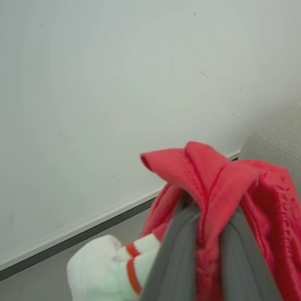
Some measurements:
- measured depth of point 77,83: 0.57m
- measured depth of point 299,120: 0.54m
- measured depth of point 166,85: 0.65m
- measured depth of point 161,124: 0.70m
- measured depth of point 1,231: 0.68m
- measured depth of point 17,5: 0.47m
